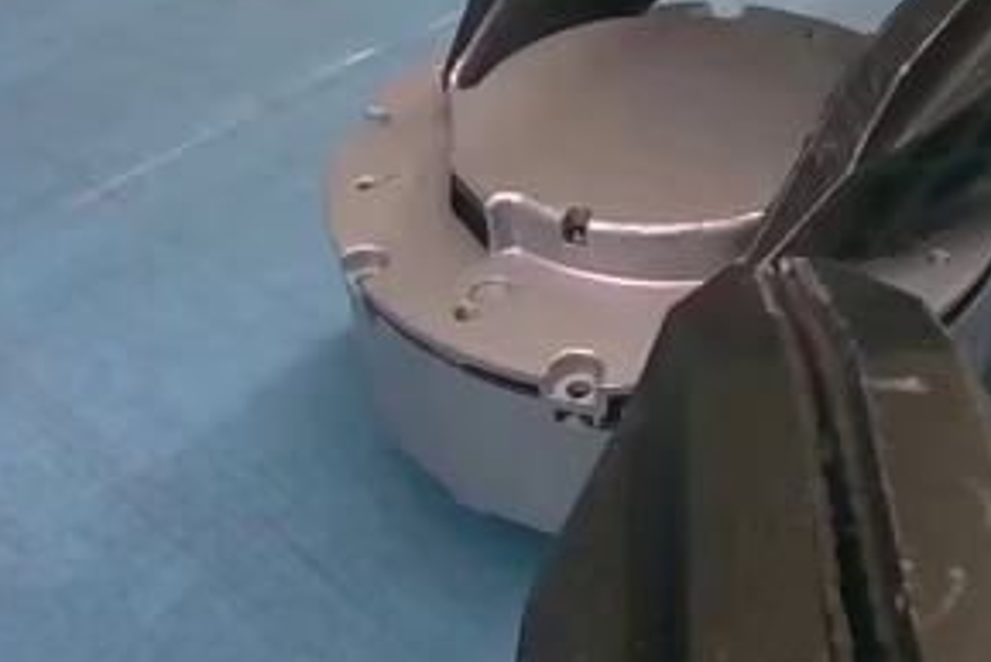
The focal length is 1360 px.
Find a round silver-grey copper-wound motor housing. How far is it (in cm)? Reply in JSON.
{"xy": [526, 217], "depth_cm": 16.8}
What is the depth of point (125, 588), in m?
0.182
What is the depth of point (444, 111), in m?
0.198
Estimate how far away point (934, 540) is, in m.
0.067
